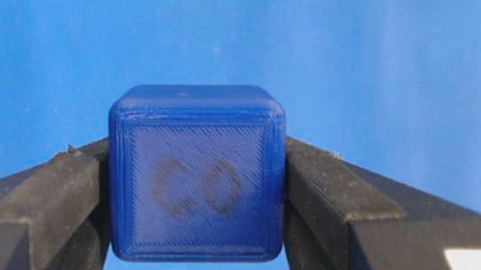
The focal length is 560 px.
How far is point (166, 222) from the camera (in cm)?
12.5
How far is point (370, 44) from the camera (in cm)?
27.8
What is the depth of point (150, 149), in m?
0.12
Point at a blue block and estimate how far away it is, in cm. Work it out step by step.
Position in the image: (197, 150)
Edge pixels: (110, 173), (284, 173)
Size in pixels = 284 - 110 = 174 px
Actual size: about 3.9 cm
Depth = focal length * actual size / size in pixels = 560 * 3.9 / 174 = 12.6 cm
